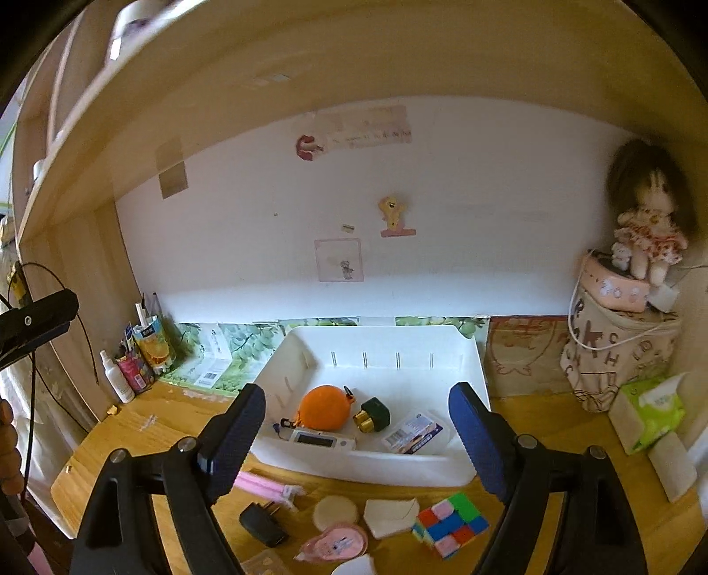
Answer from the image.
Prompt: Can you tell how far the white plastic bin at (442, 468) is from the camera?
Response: around 23.7 centimetres

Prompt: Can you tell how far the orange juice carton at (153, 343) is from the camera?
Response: around 49.9 centimetres

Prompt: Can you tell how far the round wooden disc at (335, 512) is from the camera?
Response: around 24.6 centimetres

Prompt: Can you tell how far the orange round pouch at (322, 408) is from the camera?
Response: around 36.2 centimetres

